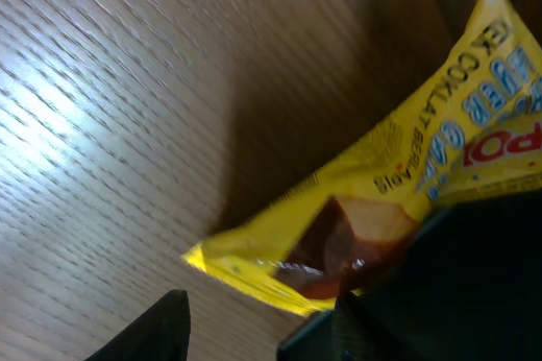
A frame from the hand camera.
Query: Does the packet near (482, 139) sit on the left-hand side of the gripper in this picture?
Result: no
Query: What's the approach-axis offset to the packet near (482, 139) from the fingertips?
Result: Moving straight along its axis, the tool tip reaches the level of the packet near (482, 139) after 0.9 cm.
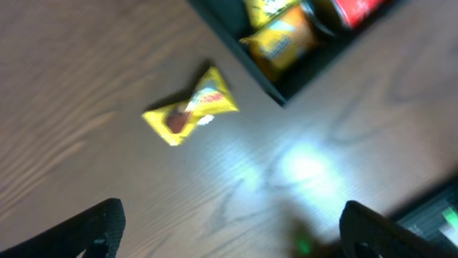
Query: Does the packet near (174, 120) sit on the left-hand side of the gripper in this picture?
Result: yes
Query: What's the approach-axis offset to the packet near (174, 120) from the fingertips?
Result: Moving straight along its axis, the tool tip reaches the level of the packet near (174, 120) after 17.7 cm.
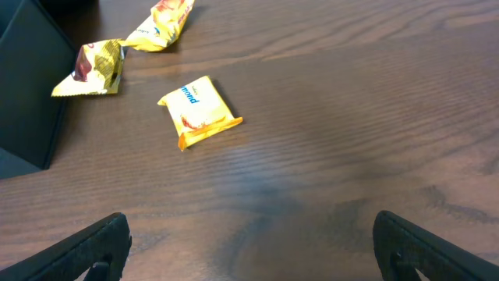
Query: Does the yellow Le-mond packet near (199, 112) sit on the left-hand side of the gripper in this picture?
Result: yes
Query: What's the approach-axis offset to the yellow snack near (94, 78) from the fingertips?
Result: Moving straight along its axis, the tool tip reaches the level of the yellow snack near (94, 78) after 19.0 cm.
